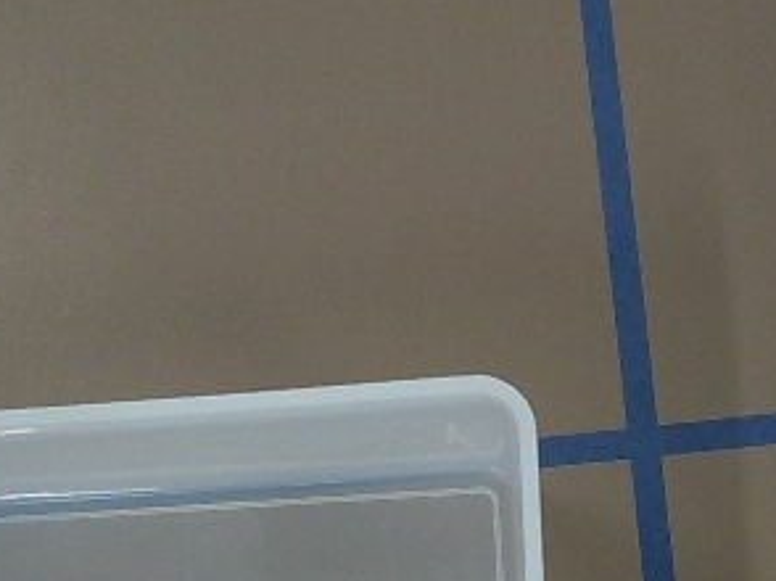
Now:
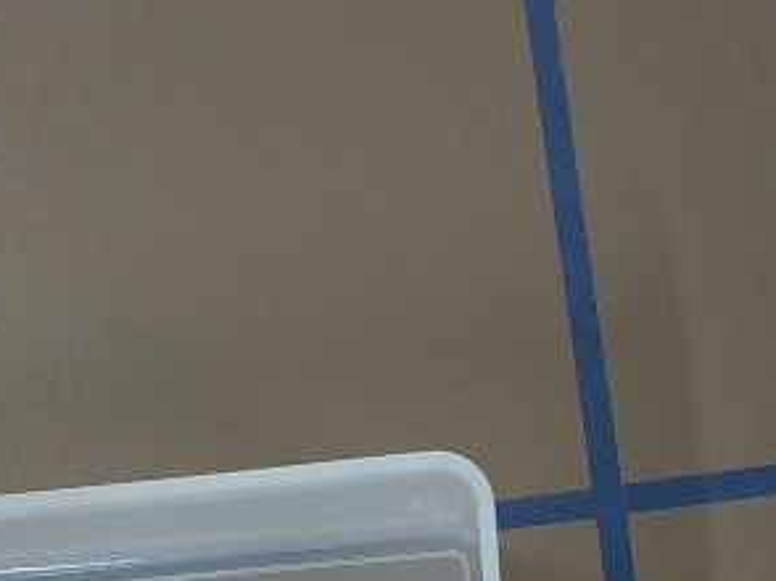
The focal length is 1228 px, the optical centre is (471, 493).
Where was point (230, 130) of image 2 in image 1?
[265, 51]
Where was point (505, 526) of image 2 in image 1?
[542, 463]
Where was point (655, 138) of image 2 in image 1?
[703, 71]
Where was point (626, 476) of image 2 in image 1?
[663, 417]
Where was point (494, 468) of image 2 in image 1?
[536, 398]
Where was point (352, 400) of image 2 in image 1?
[383, 331]
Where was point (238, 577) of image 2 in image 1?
[263, 508]
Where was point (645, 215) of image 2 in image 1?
[689, 149]
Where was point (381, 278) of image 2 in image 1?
[416, 207]
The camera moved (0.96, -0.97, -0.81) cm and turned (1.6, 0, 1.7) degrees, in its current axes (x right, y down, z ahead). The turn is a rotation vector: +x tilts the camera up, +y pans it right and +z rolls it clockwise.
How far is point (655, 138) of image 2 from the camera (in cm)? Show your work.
In image 1: (703, 71)
Lens distortion: small
Without the rotation = (703, 71) rotated by (-1.6, 0, -1.7) degrees = (689, 102)
Parallax in y = 102 − 138 = -36 px
Pixels from centre = 102 − 493 = -391 px
Depth = (focal length × move down − pixels from centre × move ahead) ÷ parallax = (1228 × (-0.97) − (-391) × (-0.81)) ÷ (-36) = (-1191.16 − 316.71) ÷ (-36) = -1507.87 ÷ (-36) = 41.9 cm
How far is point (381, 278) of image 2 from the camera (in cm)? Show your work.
In image 1: (416, 207)
Lens distortion: small
Without the rotation = (416, 207) rotated by (-1.6, 0, -1.7) degrees = (408, 245)
Parallax in y = 245 − 278 = -33 px
Pixels from centre = 245 − 493 = -248 px
Depth = (focal length × move down − pixels from centre × move ahead) ÷ parallax = (1228 × (-0.97) − (-248) × (-0.81)) ÷ (-33) = (-1191.16 − 200.88) ÷ (-33) = -1392.04 ÷ (-33) = 42.2 cm
